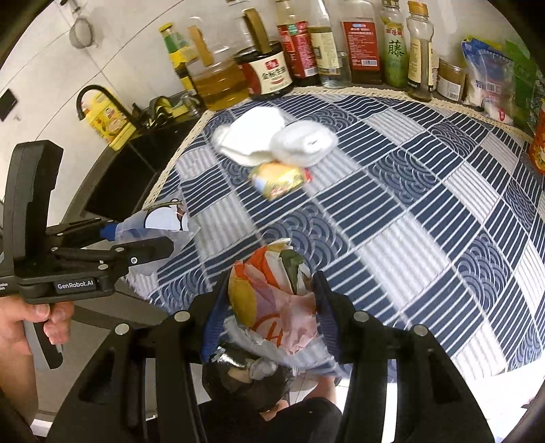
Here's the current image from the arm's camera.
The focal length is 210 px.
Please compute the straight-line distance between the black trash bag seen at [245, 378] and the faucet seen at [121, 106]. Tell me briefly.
Roughly 938 mm in a straight line.
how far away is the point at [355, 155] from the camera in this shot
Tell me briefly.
Close to 240 mm.
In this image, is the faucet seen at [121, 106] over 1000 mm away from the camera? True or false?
False
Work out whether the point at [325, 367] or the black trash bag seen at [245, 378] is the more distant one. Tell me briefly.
Farther: the black trash bag seen at [245, 378]
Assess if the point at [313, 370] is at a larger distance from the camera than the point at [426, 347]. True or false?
True
